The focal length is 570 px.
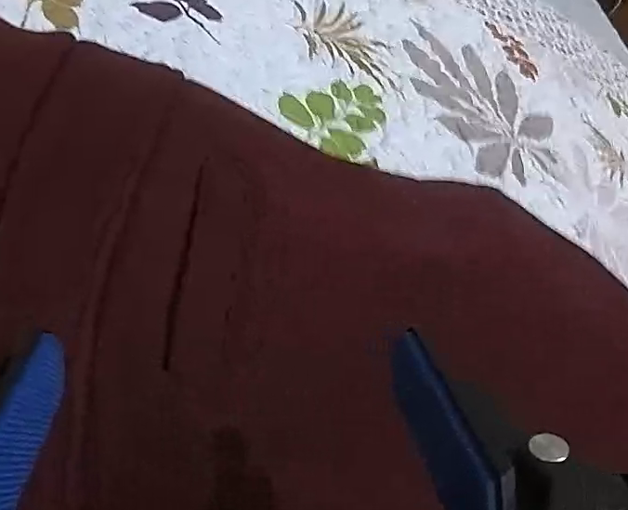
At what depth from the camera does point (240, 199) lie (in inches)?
8.48

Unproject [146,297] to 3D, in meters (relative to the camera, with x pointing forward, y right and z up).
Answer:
(0.174, -0.052, -0.014)

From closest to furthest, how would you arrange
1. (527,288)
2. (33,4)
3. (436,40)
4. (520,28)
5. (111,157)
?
(111,157) < (33,4) < (527,288) < (436,40) < (520,28)

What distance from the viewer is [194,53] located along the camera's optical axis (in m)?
0.29

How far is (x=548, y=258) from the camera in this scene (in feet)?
1.02

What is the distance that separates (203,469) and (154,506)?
0.02m

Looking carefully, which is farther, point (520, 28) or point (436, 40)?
point (520, 28)

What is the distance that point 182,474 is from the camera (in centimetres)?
15.4

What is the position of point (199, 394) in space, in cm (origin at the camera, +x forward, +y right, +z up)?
(16.9, -3.4, -4.3)

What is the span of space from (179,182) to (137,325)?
5.9cm

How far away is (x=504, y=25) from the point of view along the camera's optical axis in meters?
0.60

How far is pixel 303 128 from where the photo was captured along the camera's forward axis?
30.6 centimetres

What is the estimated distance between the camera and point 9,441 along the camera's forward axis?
81 millimetres

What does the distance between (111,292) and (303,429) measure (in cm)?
7.6

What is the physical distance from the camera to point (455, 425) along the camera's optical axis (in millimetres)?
91

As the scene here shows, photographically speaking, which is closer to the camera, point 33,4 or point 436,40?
point 33,4

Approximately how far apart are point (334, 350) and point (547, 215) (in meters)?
0.26

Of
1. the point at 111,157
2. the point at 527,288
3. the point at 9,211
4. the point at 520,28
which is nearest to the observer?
the point at 9,211

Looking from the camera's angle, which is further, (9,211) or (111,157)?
(111,157)

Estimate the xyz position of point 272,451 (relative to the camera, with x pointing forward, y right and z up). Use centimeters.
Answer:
(17.3, -1.1, -6.3)

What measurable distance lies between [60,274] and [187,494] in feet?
0.25

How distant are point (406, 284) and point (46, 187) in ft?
0.49

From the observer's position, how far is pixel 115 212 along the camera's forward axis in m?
0.18
